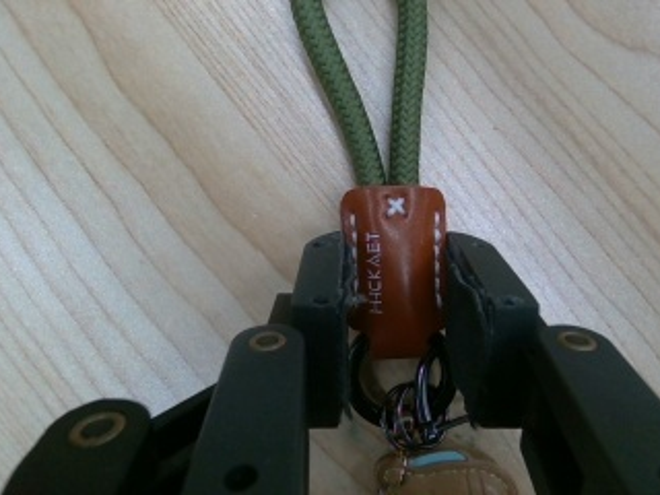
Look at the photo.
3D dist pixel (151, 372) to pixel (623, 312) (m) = 0.120
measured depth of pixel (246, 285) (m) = 0.113
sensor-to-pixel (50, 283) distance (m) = 0.116
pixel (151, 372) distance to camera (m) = 0.115
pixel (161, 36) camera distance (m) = 0.113
